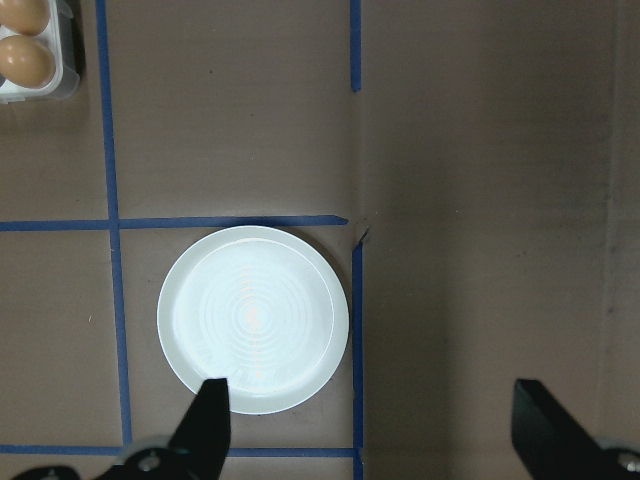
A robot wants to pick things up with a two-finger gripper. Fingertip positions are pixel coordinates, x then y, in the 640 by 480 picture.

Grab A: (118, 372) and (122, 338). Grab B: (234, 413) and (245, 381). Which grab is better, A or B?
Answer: B

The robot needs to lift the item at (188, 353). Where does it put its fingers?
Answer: [[295, 335], [367, 350]]

